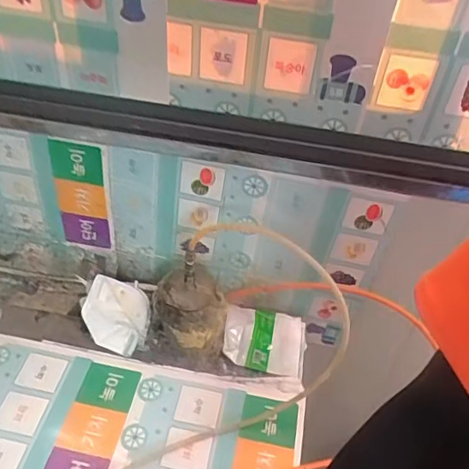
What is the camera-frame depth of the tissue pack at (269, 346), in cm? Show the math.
Edges: (223, 335), (305, 348)
Actual size parallel to the image plane ≈ 14.8 cm
Size in the image = √((305 − 223)² + (348 − 335)²) = 83 px
Focal length ≈ 500 px
Depth = focal length × actual size ÷ size in the image = 500 × 14.8 ÷ 83 = 89.2 cm
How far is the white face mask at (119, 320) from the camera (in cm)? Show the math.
Edges: (80, 303), (149, 326)
Actual size parallel to the image plane ≈ 12.6 cm
Size in the image = √((149 − 80)² + (326 − 303)²) = 73 px
Depth = focal length × actual size ÷ size in the image = 500 × 12.6 ÷ 73 = 86.3 cm
